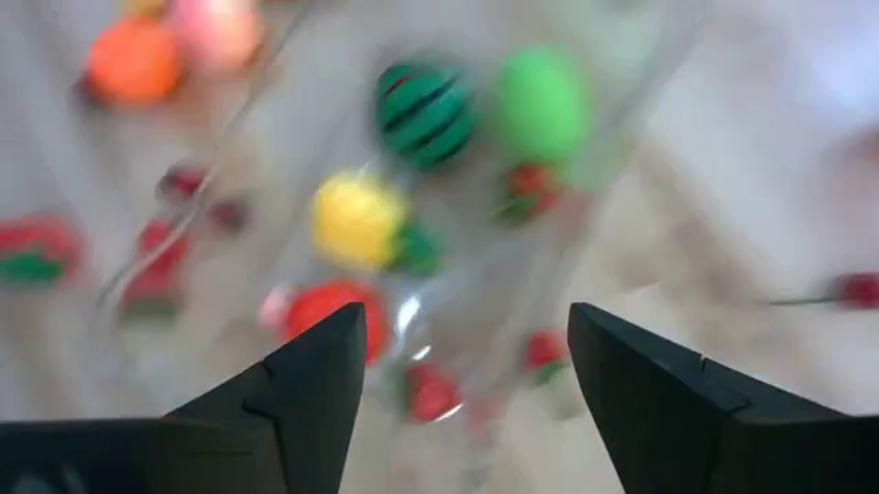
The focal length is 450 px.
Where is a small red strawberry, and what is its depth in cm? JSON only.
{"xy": [431, 393], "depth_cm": 26.5}
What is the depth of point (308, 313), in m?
0.238
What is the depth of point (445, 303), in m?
0.272
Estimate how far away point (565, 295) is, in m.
0.266
